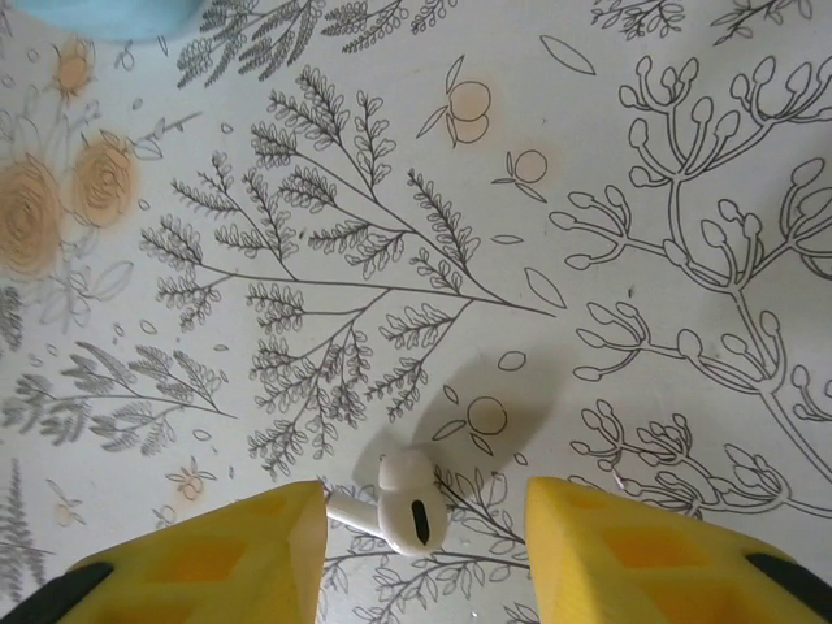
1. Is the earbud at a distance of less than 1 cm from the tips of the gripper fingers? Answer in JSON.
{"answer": false}
